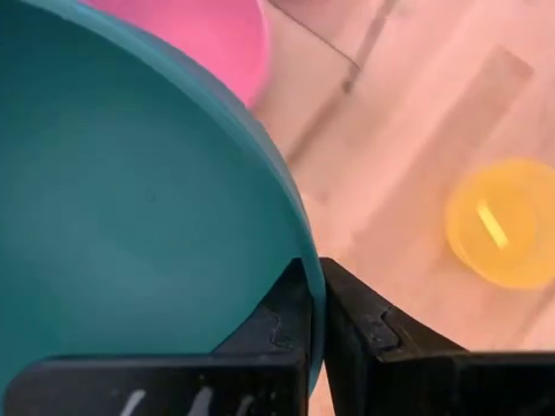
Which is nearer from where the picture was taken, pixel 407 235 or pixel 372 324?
pixel 372 324

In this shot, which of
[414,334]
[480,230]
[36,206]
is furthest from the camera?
[480,230]

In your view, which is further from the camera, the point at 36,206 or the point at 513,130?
the point at 513,130

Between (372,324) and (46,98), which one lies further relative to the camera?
(46,98)

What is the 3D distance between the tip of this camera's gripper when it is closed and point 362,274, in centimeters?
27.9

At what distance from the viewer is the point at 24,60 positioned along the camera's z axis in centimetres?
11.1

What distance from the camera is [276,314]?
7.0cm

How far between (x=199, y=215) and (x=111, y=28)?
2.89 inches

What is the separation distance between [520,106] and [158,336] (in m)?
0.414

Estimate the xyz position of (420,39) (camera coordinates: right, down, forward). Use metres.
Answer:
(0.151, -0.178, 0.392)

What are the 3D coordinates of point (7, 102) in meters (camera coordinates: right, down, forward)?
(-0.085, -0.033, 0.119)

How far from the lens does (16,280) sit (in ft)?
0.480

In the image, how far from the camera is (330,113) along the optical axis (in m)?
0.387

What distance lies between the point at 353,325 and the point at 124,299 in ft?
0.367

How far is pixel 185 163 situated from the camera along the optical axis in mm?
125

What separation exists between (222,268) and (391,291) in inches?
10.91

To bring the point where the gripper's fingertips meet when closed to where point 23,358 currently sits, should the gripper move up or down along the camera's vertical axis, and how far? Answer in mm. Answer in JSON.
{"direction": "down", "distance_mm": 39}

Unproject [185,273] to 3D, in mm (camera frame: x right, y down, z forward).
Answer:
(-35, 25, 145)

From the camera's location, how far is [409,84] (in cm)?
38.8

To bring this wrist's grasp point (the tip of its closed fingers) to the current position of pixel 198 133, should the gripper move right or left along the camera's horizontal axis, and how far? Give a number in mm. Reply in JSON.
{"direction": "left", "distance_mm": 37}

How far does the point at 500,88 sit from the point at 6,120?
1.401 feet

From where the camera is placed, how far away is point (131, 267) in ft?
0.488

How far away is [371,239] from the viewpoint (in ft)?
1.235

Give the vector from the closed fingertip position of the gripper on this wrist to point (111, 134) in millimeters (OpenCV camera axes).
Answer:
(-68, -45, 16)

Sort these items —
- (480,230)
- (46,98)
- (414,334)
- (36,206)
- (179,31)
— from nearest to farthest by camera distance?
(414,334)
(46,98)
(36,206)
(179,31)
(480,230)

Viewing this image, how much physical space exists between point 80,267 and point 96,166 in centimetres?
4.3

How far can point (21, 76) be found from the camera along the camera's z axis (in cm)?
11.4
